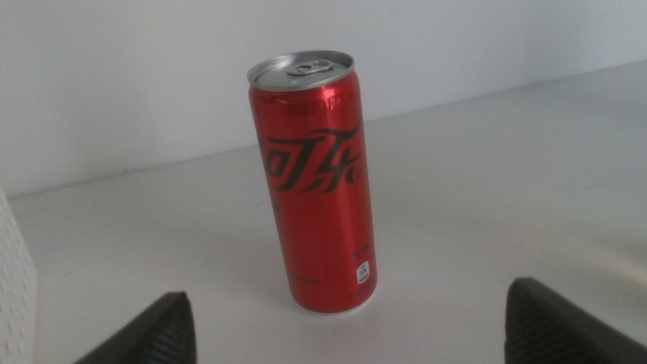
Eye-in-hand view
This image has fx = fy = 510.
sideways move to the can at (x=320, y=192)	left: 0.013 m
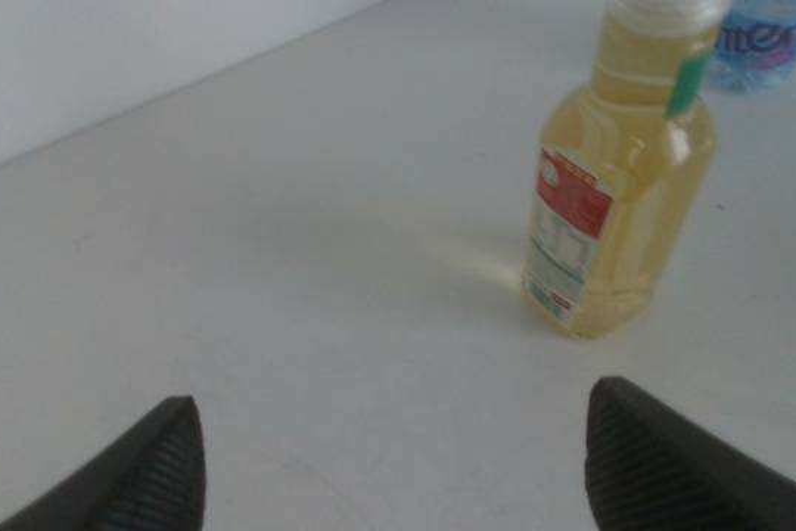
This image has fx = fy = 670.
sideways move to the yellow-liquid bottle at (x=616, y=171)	right: 0.089 m
